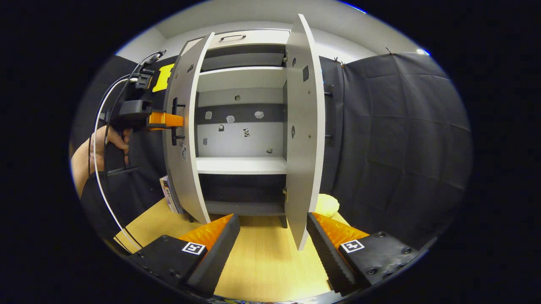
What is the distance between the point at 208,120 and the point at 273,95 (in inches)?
14.42

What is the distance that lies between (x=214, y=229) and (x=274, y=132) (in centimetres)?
61.4

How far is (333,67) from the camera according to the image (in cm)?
82.9

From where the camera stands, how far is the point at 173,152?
340 mm

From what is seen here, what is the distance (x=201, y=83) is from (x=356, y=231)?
730 mm

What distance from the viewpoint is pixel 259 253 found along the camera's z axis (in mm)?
355

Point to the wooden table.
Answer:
(266,261)

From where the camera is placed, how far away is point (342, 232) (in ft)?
0.28

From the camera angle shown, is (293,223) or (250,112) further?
(250,112)

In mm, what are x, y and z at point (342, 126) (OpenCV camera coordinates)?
(553, -261, 934)

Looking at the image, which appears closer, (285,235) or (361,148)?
(285,235)

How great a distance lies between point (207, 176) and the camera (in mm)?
682

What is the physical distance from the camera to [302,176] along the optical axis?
0.901 feet

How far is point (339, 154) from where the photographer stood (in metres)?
0.97

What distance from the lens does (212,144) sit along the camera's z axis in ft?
2.17

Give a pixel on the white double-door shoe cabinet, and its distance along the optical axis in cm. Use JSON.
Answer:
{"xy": [241, 164], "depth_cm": 52.2}

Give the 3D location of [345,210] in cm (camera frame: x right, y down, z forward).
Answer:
(60.8, 51.5, 89.8)

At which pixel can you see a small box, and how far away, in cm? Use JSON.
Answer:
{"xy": [166, 192], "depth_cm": 49.9}

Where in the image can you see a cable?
(97, 164)

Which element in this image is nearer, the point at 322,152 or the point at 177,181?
the point at 322,152

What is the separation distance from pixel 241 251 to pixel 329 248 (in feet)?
1.50
